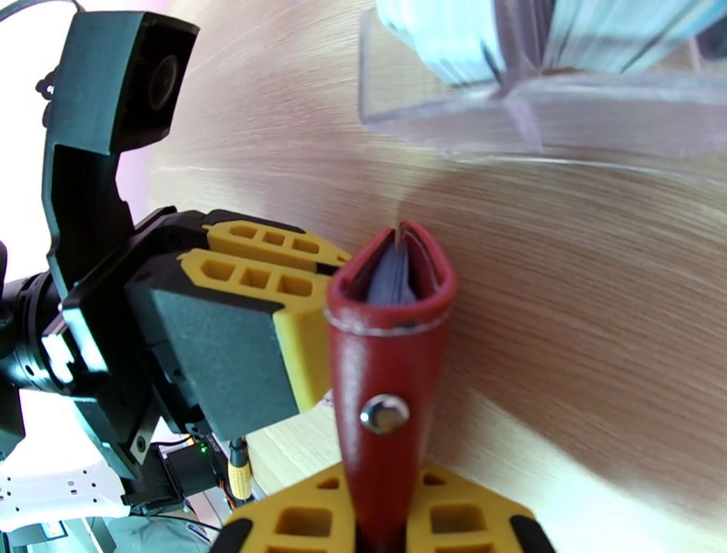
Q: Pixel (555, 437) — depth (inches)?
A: 3.6 inches
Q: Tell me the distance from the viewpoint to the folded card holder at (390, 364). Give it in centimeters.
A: 5.0 centimeters
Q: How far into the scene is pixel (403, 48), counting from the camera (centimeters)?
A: 10.5 centimeters
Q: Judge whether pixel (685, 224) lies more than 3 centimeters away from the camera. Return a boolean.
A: true
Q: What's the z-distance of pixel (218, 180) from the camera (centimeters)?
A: 23.8 centimeters
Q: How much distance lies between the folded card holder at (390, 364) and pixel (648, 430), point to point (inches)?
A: 2.9 inches
